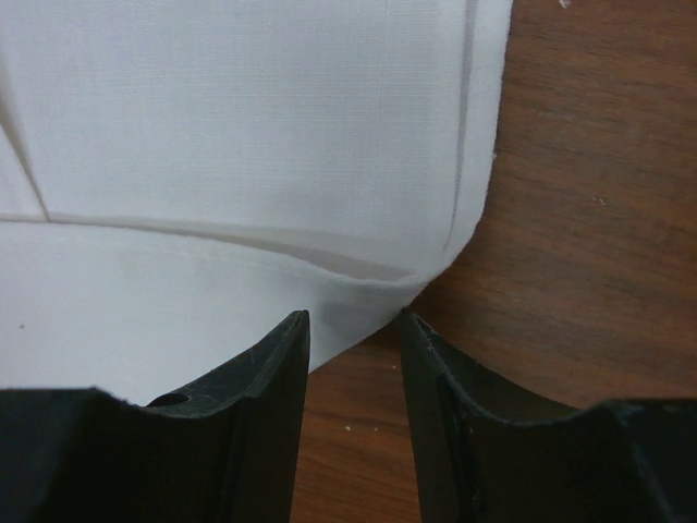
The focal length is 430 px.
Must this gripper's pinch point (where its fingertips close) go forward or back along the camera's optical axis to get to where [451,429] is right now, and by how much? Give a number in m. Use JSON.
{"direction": "back", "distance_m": 0.080}

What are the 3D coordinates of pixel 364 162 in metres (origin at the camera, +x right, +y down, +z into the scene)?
(0.002, -0.035, 0.143)

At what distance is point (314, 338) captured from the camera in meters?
0.170

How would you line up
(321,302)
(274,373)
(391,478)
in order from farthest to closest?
(391,478)
(321,302)
(274,373)

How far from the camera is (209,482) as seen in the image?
0.058 m

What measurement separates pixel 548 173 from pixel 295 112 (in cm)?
8.4

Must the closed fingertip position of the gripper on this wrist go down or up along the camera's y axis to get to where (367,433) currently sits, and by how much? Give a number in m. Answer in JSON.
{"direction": "down", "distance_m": 0.052}

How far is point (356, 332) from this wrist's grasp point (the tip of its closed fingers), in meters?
0.017

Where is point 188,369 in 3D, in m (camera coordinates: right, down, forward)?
(-0.073, 0.044, 0.185)

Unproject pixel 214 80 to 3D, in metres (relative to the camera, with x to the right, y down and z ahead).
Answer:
(-0.048, -0.063, 0.142)

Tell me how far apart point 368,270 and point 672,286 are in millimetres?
101

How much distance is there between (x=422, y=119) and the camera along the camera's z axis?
135mm

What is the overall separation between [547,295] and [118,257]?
164mm

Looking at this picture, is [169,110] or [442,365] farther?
[169,110]

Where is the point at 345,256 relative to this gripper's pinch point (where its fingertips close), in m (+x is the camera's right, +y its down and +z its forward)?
(-0.003, -0.022, 0.006)

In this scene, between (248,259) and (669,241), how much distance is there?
5.66 inches

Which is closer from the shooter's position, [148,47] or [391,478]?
[148,47]

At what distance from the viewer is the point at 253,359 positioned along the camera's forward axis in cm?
9.9

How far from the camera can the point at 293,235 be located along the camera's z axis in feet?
0.514

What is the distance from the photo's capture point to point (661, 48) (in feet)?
0.390

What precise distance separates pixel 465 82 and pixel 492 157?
0.96 inches

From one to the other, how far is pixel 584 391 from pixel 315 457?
11.5 centimetres

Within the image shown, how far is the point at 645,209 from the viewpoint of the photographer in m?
0.134

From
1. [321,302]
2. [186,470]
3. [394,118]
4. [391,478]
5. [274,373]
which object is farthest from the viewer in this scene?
[391,478]

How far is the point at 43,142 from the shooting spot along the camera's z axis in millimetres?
160

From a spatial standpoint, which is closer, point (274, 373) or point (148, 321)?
point (274, 373)

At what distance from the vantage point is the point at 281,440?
0.097 m
